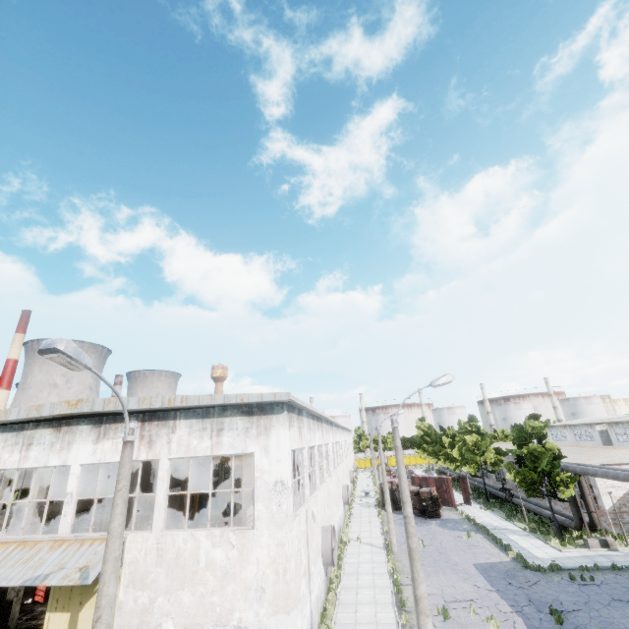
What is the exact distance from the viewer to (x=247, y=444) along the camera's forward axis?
12.8 metres

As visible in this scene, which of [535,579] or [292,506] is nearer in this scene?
[292,506]

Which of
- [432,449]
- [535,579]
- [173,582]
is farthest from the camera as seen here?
[432,449]

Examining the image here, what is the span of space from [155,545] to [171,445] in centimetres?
353

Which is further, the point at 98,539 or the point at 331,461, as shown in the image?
the point at 331,461

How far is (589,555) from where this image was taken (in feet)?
68.8

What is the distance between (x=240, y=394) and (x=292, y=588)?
708 centimetres

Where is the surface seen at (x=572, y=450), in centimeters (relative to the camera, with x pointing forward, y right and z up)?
(3375, 2769, -1461)

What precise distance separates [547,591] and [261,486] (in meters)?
17.4

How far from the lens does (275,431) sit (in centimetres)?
1284

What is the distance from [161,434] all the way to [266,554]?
6343 millimetres

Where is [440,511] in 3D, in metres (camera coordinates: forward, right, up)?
(32.94, 13.23, -20.64)

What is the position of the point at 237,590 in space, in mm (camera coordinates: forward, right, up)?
(11102, -2723, -9731)

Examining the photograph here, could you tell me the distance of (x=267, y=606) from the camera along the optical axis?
1080cm

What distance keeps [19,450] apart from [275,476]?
1196 centimetres

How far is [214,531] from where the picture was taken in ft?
38.9

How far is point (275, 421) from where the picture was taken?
12992mm

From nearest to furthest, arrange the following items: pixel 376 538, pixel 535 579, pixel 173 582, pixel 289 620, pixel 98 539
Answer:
pixel 289 620 → pixel 173 582 → pixel 98 539 → pixel 535 579 → pixel 376 538

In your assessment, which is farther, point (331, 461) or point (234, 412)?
point (331, 461)

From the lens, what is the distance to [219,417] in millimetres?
13391

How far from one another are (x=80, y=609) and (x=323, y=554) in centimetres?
1139

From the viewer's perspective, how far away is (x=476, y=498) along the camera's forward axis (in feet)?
129

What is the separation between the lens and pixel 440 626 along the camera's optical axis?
1448 centimetres
